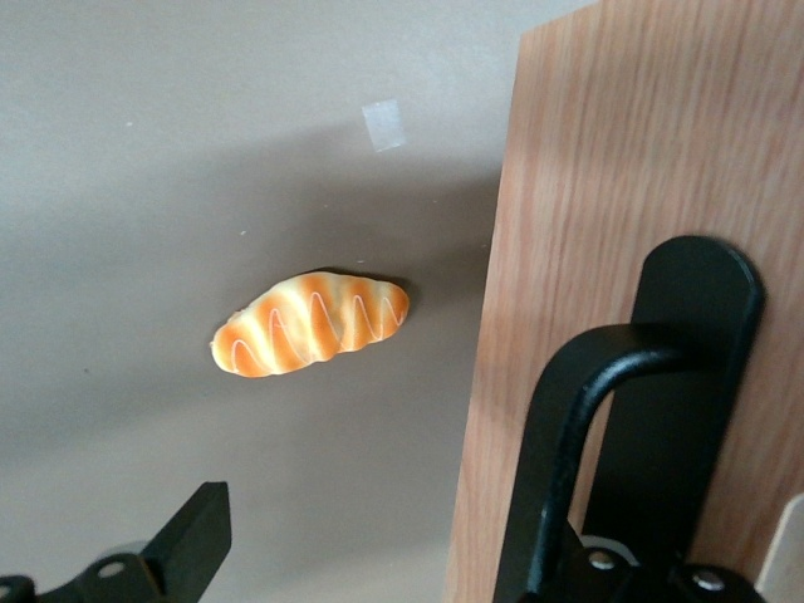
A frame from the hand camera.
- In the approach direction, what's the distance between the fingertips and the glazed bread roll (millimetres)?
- around 158 millimeters
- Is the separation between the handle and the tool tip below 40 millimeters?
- nope
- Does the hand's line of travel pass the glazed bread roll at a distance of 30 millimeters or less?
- nope
